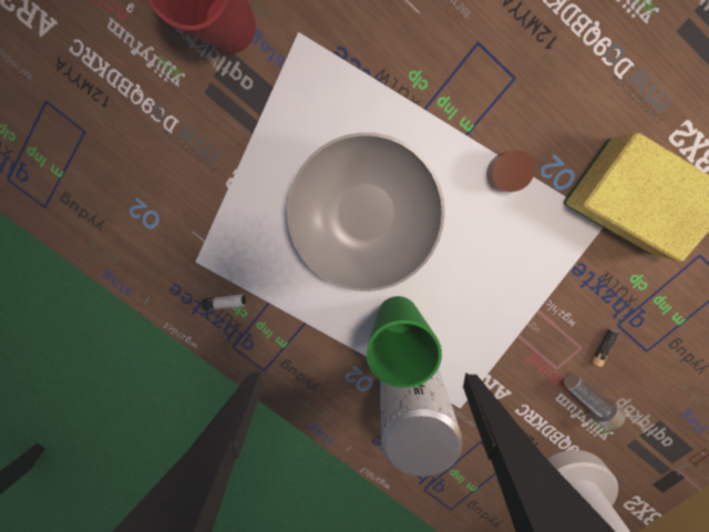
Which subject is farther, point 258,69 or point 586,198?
point 258,69

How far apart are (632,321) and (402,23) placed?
15.87 inches

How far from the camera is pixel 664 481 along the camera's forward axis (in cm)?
41.6

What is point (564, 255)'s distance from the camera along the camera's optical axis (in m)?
0.354

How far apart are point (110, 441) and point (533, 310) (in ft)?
6.234

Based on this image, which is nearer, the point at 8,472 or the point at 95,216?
the point at 95,216

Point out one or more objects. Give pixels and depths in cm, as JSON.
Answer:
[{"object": "cup", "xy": [402, 345], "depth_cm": 36.0}, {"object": "sponge", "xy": [645, 196], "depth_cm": 29.8}, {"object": "can", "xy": [419, 428], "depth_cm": 29.2}, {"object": "cylinder", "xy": [511, 171], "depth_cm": 31.8}, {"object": "bowl", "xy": [366, 212], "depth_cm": 35.3}, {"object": "battery", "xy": [223, 302], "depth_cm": 38.2}]

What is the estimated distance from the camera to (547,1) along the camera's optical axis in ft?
0.986

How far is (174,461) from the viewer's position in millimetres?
1502

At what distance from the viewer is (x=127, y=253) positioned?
0.390m

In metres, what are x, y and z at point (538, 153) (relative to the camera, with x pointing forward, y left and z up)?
(0.333, -0.188, 0.115)

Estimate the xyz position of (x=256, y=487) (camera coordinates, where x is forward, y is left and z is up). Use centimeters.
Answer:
(150.6, 45.4, -102.2)

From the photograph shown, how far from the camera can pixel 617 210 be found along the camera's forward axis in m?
0.303

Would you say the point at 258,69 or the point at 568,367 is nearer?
the point at 258,69

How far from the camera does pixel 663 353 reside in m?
0.375

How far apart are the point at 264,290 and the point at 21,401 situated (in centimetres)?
187.1

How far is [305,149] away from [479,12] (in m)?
0.208

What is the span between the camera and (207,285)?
0.393 metres
